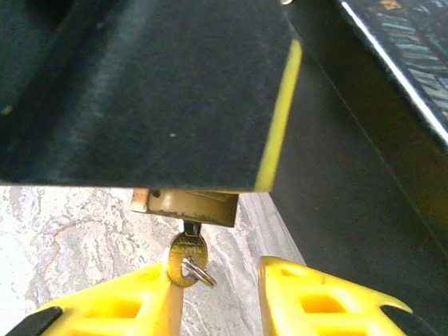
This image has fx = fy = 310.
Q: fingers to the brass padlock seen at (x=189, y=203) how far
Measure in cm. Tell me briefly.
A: The separation between the fingertips and the brass padlock seen at (x=189, y=203) measures 3.1 cm.
